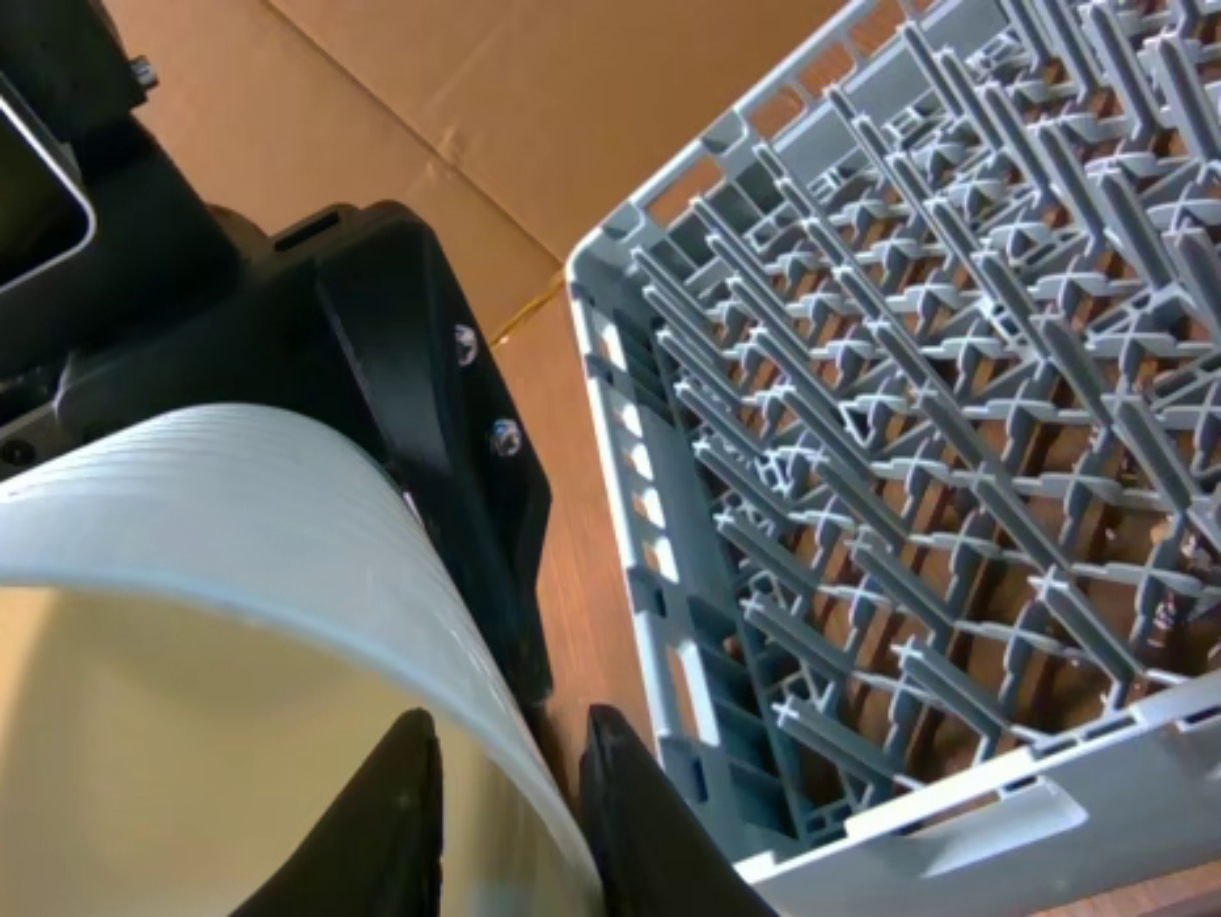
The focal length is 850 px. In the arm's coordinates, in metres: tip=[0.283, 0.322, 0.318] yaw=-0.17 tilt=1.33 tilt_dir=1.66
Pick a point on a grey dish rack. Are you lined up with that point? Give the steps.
Grey dish rack: at (962, 341)
Going straight down, the gripper lands at: (495, 779)
Error right in the picture ≈ 0.041 m
Error up in the picture ≈ 0.328 m
Picture right, in the arm's axes = (cos(yaw), sin(yaw)) = (cos(-0.17), sin(-0.17)) = (0.986, -0.169)
Picture up, in the arm's axes = (-sin(yaw), cos(yaw)) = (0.169, 0.986)
Move = error right × picture right + error up × picture up = 0.041 × (0.986, -0.169) + 0.328 × (0.169, 0.986) = (0.096, 0.316) m
Target = tip + move = (0.283, 0.322) + (0.096, 0.316) = (0.379, 0.638) m
Length of the move = √(0.096² + 0.316²) = 0.330 m
Lined up (within 0.02 m)? 0.330 ≥ 0.02, so no
